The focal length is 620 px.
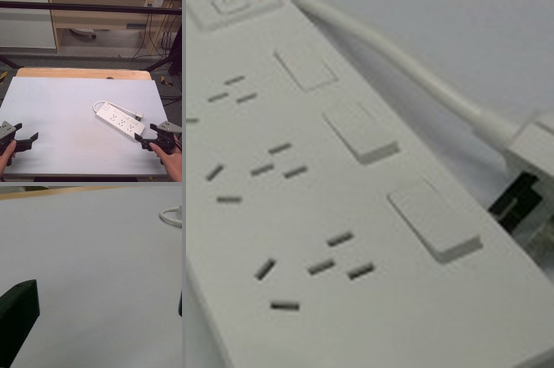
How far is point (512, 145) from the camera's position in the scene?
19.7cm

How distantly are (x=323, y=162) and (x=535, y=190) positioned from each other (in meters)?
0.067

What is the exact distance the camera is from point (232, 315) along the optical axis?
0.160 metres

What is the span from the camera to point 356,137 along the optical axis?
20.5 cm

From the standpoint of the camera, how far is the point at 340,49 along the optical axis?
287mm

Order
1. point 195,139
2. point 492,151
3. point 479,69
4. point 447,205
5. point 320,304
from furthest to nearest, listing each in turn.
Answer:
1. point 479,69
2. point 492,151
3. point 195,139
4. point 447,205
5. point 320,304

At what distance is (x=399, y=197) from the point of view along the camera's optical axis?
18.8 cm

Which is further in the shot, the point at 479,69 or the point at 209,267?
the point at 479,69

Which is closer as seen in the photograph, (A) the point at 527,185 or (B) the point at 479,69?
(A) the point at 527,185

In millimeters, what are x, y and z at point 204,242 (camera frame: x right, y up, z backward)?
(-49, -17, -177)

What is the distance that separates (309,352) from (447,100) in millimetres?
113

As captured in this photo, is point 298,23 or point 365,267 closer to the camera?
point 365,267

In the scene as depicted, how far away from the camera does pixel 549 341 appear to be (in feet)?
0.514

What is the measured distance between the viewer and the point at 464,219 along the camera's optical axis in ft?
0.593

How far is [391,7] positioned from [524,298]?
7.35 inches

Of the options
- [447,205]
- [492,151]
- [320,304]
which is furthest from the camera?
[492,151]

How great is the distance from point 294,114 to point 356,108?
0.022 meters

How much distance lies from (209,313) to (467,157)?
11.7 centimetres

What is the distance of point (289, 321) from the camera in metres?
0.159

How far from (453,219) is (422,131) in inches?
2.87

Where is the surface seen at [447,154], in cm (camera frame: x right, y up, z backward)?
(2.8, 1.1, -23.8)

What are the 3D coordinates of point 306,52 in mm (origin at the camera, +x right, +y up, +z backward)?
(-25, 51, -240)

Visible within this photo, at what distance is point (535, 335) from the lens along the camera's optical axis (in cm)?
15.8
